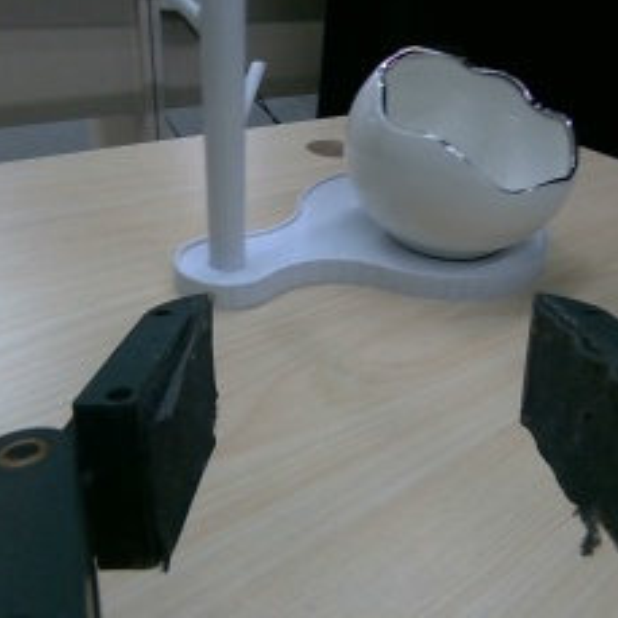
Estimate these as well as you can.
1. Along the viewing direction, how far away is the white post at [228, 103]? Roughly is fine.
about 27 cm
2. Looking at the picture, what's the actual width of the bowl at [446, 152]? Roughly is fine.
about 12 cm
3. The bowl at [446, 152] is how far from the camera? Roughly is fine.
about 29 cm
